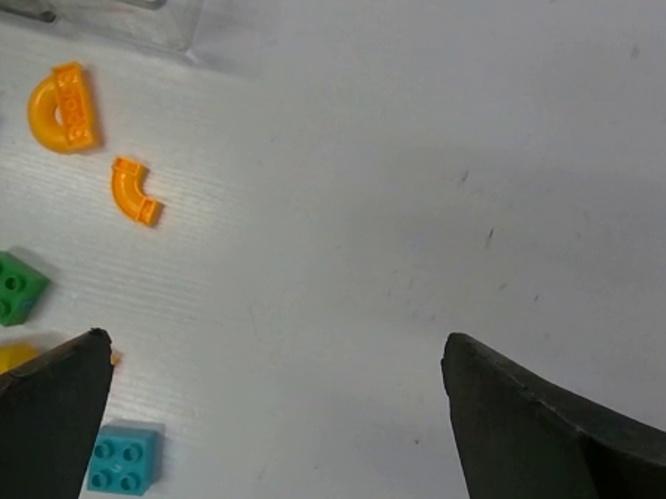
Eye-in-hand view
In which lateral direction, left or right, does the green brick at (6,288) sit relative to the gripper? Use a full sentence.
The side of the gripper that the green brick at (6,288) is on is the left.

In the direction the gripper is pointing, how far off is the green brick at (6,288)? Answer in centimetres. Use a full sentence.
Depth-wise, along the approach, the green brick at (6,288) lies in front of the fingers by 11.3 centimetres.

